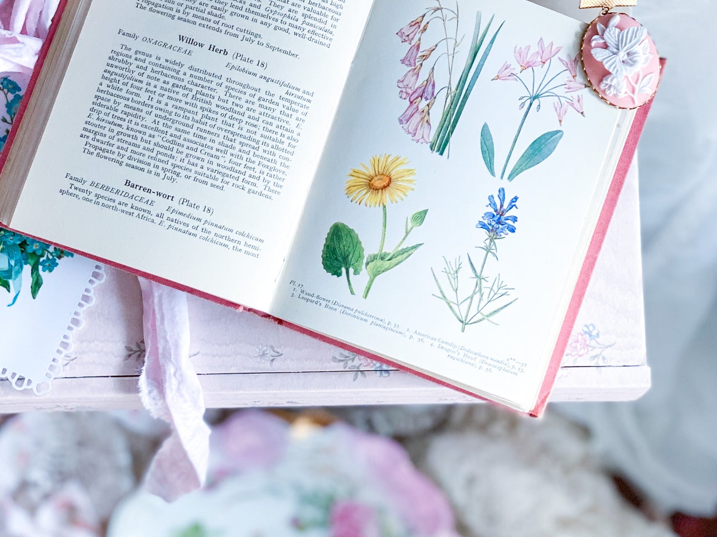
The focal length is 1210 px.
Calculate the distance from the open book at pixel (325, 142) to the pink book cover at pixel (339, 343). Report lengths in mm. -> 87
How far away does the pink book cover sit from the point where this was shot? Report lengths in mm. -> 518
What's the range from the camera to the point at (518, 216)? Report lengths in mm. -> 513
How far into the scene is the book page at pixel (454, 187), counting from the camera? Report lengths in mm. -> 512
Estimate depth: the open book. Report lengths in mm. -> 509
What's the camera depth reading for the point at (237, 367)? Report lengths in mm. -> 539
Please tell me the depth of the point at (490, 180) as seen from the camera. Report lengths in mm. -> 512
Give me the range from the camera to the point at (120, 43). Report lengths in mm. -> 503
